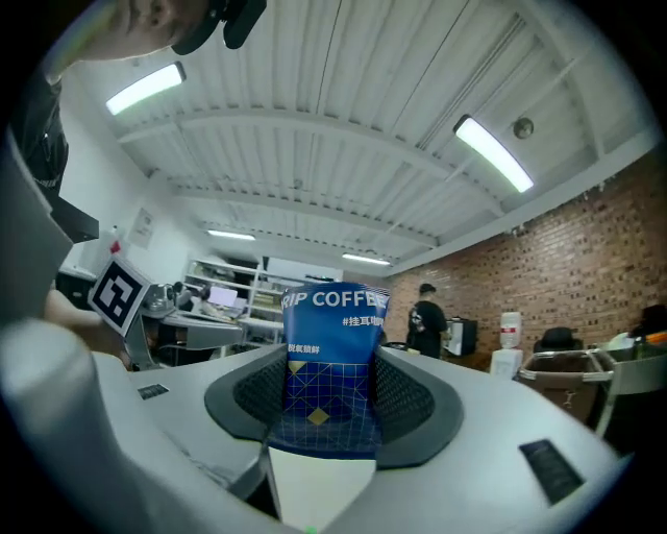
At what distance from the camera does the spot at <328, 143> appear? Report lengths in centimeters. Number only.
202

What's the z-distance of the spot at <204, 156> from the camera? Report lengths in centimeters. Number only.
222

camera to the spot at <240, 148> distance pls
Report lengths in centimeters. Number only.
214

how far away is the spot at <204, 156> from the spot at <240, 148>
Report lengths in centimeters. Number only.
89

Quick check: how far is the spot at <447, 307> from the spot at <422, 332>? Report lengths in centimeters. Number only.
195

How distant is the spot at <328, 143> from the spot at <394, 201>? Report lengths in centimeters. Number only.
184

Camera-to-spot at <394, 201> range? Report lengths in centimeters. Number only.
308

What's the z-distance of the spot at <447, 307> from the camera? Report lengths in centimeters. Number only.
345

